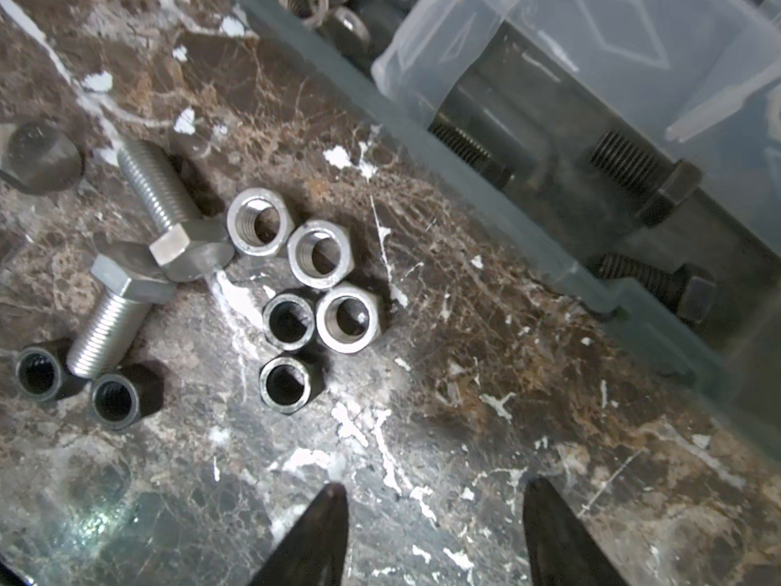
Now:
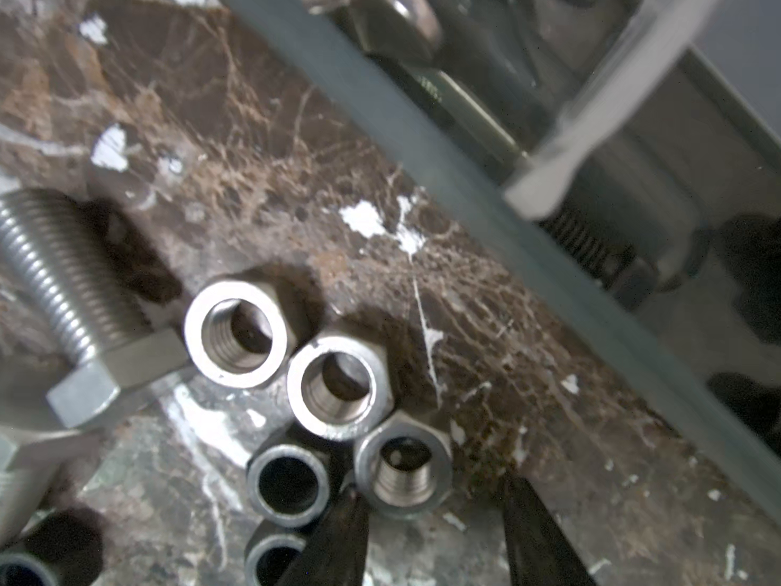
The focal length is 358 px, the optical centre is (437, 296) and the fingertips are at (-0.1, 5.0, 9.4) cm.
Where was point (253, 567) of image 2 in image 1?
[264, 382]
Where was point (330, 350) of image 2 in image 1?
[315, 231]
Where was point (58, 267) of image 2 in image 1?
[154, 181]
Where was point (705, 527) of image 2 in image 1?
[582, 366]
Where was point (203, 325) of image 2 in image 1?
[237, 215]
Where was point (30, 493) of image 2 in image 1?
[126, 333]
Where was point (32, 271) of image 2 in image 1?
[140, 184]
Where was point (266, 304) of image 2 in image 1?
[276, 201]
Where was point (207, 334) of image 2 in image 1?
[240, 222]
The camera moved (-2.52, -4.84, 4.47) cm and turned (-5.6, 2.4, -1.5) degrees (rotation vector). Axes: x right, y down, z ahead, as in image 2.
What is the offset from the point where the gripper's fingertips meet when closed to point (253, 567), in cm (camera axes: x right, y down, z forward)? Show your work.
Same point in image 1: (264, 382)
Lens distortion: small
With the camera's turn undone = (264, 382) rotated by (5.6, -2.4, 1.5) degrees = (247, 342)
Disparity in y = 342 - 567 = -225 px
Pixels from centre = 342 - 296 = 46 px
Depth = (focal length * move down - pixels from centre * move ahead) / disparity = (358 * (-4.84) - 46 * 4.47) / (-225) = (-1732.72 - 205.62) / (-225) = -1938.34 / (-225) = 8.6 cm
Right of the camera ≈ -4.4 cm
Down from the camera ≈ 6.1 cm
From the fingertips = (right, down, depth) - fingertips = (-4.4, 6.1, 8.6) - (-0.1, 5.0, 9.4) = (-4.3, 1.1, -0.8) cm
Would closing now pinch that exact spot? maybe
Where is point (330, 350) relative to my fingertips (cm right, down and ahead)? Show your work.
Same point in image 1: (315, 231)
Lens distortion: small
With the camera's turn undone = (315, 231) rotated by (5.6, -2.4, 1.5) degrees = (297, 189)
Disparity in y = 189 - 350 = -161 px
Pixels from centre = 189 - 296 = -107 px
Depth = (focal length * move down - pixels from centre * move ahead) / disparity = (358 * (-4.84) - (-107) * 4.47) / (-161) = (-1732.72 - (-478.29)) / (-161) = -1254.43 / (-161) = 7.8 cm
Right of the camera = (x - centre x) * depth / focal length = (330 - 437) * 7.8 / 358 = -2.3 cm
Down from the camera = (y - centre y) * depth / focal length = (350 - 296) * 7.8 / 358 = 1.2 cm
From the fingertips = (right, down, depth) - fingertips = (-2.3, 1.2, 7.8) - (-0.1, 5.0, 9.4) = (-2.2, -3.8, -1.6) cm
Would closing now pinch that exact spot? no
